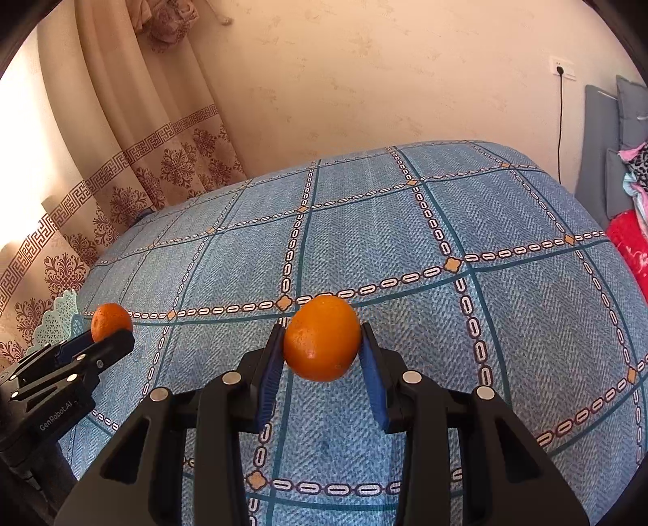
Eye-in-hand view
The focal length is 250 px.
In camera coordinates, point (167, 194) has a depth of 66.5cm.
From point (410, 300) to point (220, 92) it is 107.4cm.
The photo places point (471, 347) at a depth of 11.9cm.
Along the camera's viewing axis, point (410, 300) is 15.6cm out.
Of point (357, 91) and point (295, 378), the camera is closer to point (295, 378).
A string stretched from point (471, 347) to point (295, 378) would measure 10.7cm.
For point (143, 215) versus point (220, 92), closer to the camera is point (143, 215).
